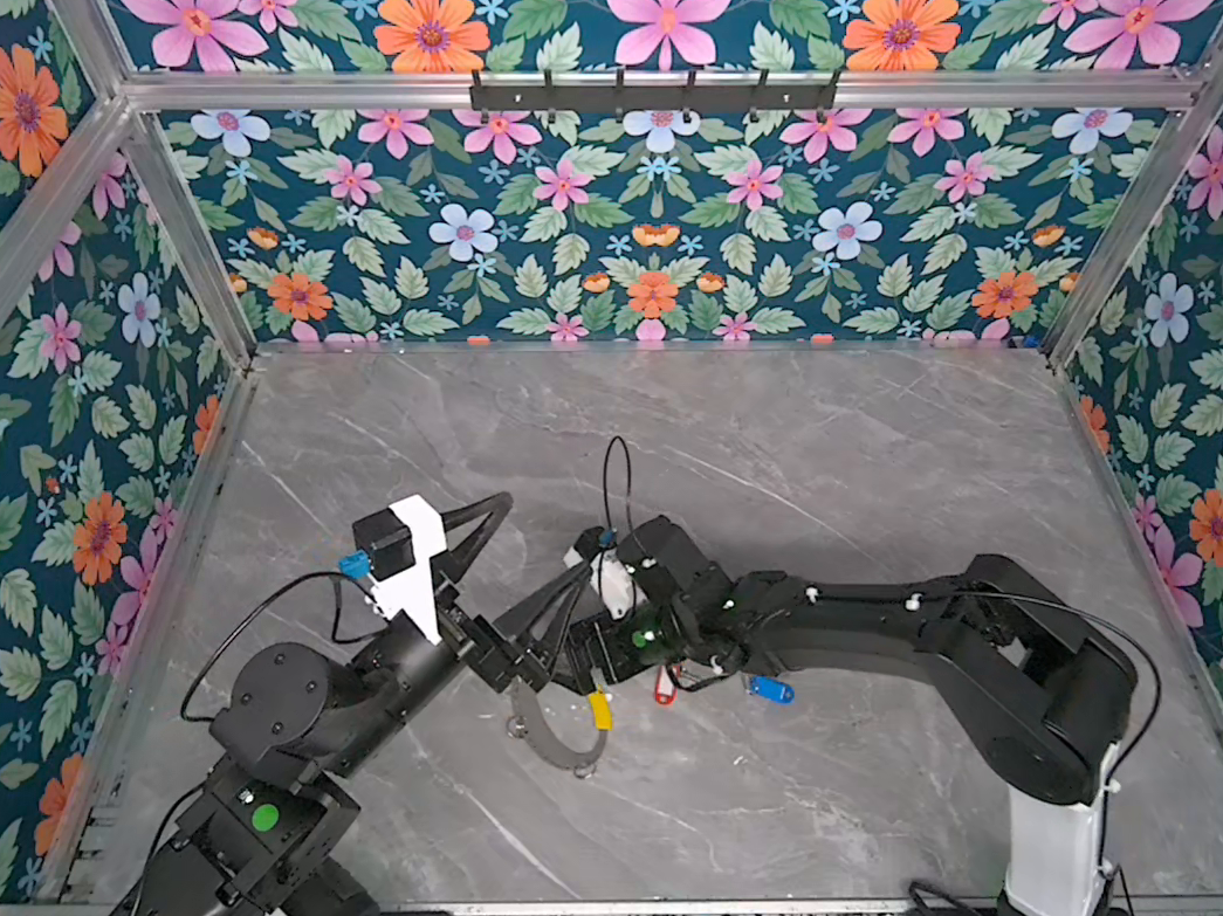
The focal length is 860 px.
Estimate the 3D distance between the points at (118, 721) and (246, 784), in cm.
53.2
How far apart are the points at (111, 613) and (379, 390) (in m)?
0.42
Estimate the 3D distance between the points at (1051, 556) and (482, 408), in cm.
73.5
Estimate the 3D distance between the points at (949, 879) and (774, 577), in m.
0.36
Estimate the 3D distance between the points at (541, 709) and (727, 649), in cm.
29.2
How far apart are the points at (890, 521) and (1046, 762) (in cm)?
56.4
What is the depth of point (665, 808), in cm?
84.3
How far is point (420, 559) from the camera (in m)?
0.52
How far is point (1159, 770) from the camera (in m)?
0.87
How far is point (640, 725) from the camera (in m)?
0.89
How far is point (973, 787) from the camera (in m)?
0.86
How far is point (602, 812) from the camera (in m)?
0.84
